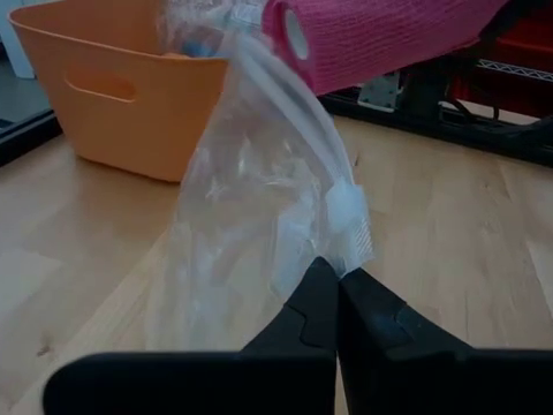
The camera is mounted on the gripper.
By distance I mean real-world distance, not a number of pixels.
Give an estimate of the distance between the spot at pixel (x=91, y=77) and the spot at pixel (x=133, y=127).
4.5cm
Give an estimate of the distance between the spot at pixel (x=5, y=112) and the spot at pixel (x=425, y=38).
237.3cm
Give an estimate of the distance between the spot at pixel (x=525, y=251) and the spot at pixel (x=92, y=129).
39.8cm
